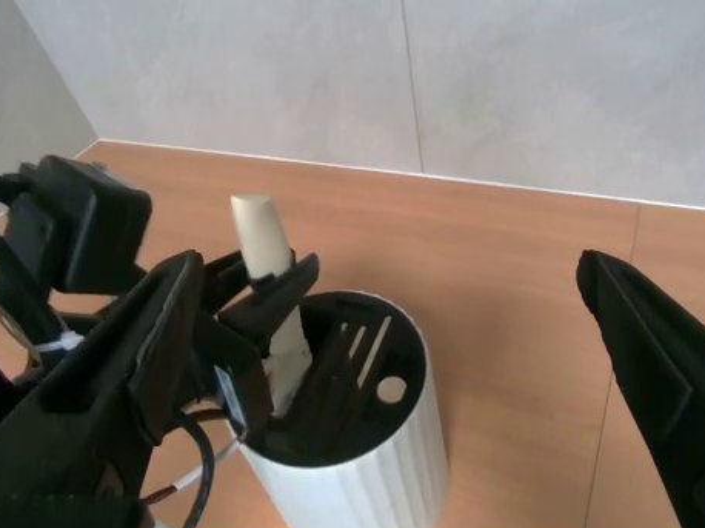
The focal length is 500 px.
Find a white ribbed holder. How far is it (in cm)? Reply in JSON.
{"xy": [367, 499], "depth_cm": 33.5}
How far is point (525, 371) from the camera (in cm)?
54.4
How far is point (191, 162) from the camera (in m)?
1.012
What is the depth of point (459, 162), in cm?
77.6
